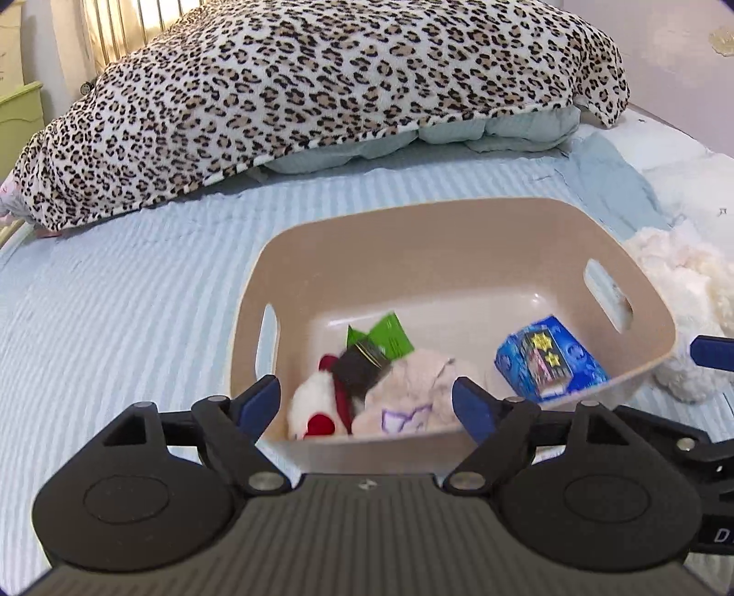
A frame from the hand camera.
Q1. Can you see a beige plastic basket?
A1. yes

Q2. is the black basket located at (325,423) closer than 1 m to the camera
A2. This image doesn't seem to have a black basket in it.

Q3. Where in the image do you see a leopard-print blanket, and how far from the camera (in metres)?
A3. (321,92), 0.482 m

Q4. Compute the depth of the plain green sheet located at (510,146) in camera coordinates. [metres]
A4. This photo doesn't show any plain green sheet.

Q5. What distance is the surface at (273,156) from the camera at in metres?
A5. roughly 0.552 m

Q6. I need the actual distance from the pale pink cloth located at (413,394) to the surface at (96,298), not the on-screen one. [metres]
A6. roughly 0.479 m

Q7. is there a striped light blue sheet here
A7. yes

